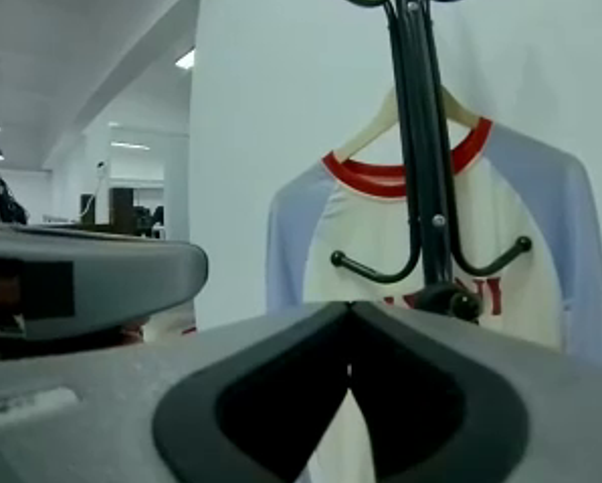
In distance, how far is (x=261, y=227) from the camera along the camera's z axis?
97.5 centimetres

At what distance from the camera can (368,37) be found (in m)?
0.640

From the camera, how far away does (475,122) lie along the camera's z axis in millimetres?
342

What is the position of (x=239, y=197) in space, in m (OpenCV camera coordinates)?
(-0.211, -0.144, 1.039)

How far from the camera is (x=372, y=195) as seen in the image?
392 mm

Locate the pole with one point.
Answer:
(445,300)

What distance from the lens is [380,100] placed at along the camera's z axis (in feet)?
2.117

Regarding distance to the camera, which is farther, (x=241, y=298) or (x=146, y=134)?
(x=146, y=134)

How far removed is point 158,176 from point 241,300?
4.184 metres

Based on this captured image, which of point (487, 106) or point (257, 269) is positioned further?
point (257, 269)

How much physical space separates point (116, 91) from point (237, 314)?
255.1 cm

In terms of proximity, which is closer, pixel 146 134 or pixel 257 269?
pixel 257 269

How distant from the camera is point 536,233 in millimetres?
334

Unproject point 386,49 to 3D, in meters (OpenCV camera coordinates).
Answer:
(0.201, -0.456, 0.613)

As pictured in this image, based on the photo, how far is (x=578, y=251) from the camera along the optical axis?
1.014 ft

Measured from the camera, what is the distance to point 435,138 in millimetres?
293

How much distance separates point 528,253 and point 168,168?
4769 mm

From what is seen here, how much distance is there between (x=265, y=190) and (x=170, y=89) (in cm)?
396.4
